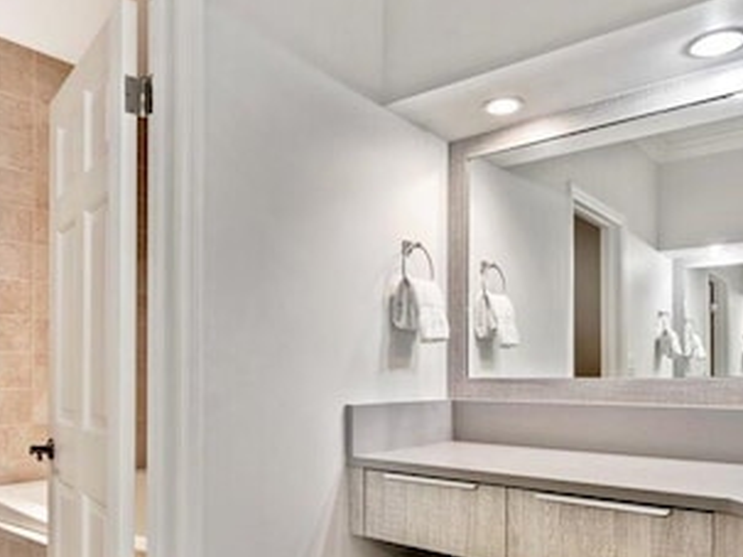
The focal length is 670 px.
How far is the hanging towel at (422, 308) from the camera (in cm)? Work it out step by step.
Opposite edges: (421, 278), (422, 341)
Actual size ≈ 20.2 cm
Size in the image = √((422 − 421)² + (341 − 278)²) = 63 px
Depth = focal length × actual size / size in the image = 670 × 20.2 / 63 = 214.8 cm
